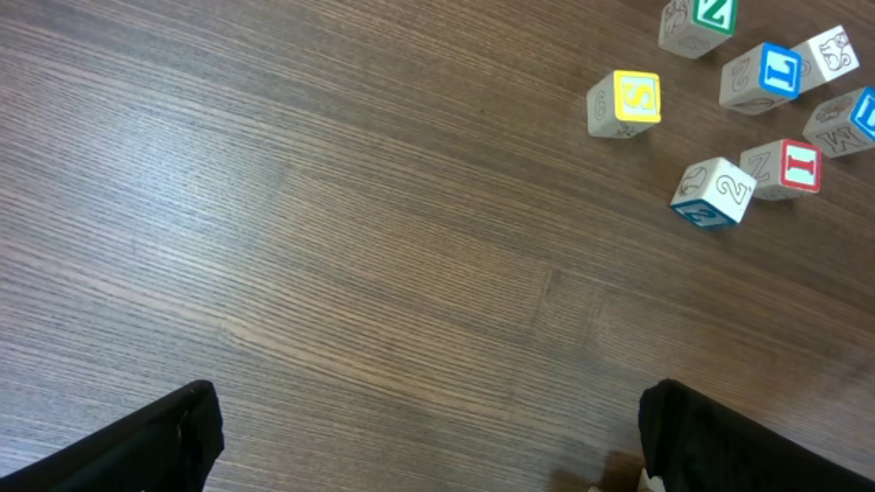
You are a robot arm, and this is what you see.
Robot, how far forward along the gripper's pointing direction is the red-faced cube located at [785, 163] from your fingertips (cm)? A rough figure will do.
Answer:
20cm
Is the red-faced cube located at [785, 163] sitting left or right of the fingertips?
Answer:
right
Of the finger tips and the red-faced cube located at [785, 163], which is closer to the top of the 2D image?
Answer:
the red-faced cube located at [785, 163]
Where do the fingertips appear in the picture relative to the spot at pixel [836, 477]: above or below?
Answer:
above
